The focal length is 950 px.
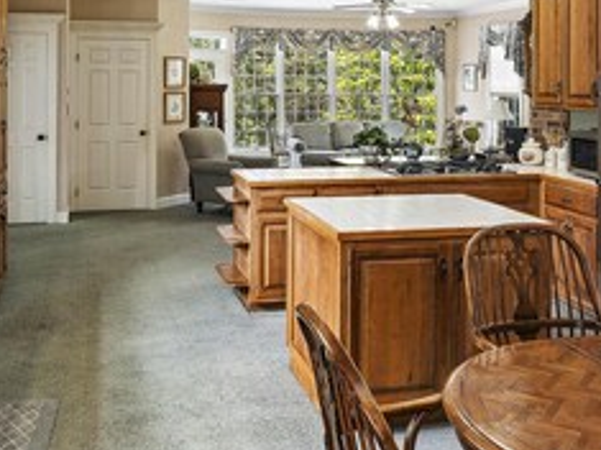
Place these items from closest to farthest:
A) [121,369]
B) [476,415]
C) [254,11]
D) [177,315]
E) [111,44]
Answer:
[476,415]
[121,369]
[177,315]
[111,44]
[254,11]

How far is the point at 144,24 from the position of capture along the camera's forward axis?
10667 mm

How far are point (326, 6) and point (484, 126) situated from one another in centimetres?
261

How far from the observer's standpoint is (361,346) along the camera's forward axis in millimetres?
3798

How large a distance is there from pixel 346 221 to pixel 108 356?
1.76 meters

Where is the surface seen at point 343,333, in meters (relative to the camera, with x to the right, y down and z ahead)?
(0.18, 0.43, 3.77)

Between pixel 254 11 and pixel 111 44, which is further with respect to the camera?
pixel 254 11

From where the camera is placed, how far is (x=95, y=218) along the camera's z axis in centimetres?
1040

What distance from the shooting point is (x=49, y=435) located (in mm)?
3915

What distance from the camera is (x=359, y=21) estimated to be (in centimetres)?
1323

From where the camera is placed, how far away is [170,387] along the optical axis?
4.54m

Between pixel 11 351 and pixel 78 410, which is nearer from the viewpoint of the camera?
pixel 78 410

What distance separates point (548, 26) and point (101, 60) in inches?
229

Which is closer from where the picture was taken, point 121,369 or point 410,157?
point 121,369

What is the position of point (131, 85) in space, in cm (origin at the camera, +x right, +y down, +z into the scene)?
(-182, -154, 1080)

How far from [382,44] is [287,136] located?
6.52 feet

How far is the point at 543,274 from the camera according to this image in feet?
9.61

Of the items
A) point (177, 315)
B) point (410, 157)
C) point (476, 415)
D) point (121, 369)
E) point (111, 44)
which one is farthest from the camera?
point (111, 44)

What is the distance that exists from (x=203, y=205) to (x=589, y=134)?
227 inches

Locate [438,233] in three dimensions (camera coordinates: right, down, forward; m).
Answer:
(0.56, 0.04, 3.80)

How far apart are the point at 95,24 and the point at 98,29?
6 cm

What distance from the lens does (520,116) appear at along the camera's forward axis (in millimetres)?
11525

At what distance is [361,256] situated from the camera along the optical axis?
3760mm
